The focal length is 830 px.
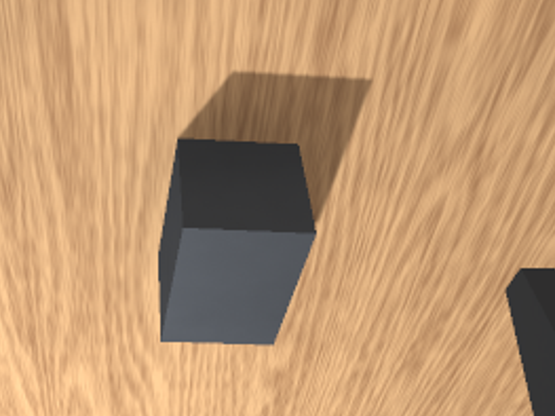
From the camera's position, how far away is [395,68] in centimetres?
35.6

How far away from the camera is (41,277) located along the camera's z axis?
0.440 meters

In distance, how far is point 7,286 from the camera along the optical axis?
0.442m

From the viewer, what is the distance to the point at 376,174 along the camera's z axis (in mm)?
406

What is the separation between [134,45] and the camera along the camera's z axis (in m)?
0.327

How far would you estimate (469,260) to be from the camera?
0.471 m

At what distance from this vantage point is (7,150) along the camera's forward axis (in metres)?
0.363
